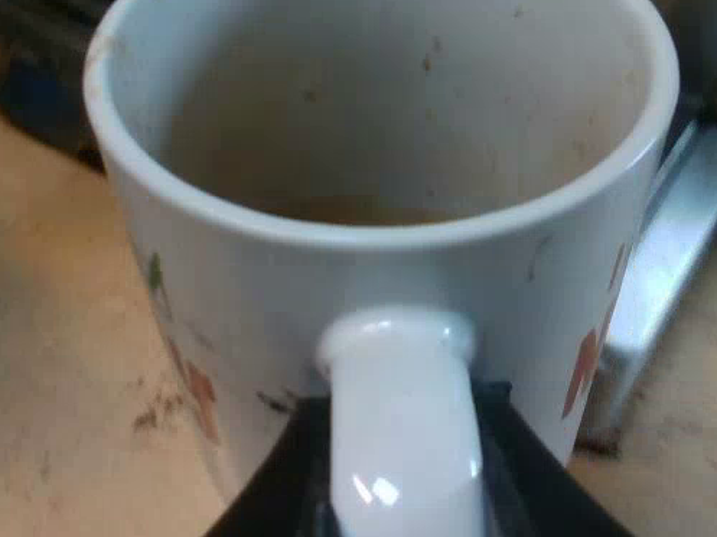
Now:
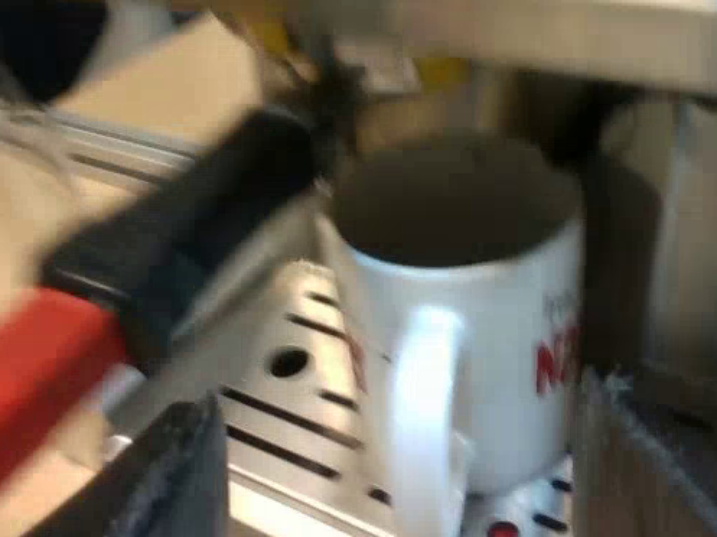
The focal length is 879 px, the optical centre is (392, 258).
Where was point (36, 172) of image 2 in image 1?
out of view
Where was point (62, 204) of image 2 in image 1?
out of view
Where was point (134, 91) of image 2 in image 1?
out of view
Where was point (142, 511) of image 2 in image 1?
on the gripper
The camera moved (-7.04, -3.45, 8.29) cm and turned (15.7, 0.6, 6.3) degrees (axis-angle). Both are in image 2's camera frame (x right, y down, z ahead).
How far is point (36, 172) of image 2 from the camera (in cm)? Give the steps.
Match in image 1: out of view, so can't triangulate
Depth ≈ 58.3 cm
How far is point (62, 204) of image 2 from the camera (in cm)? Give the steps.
Match in image 1: out of view, so can't triangulate
Depth ≈ 54.8 cm
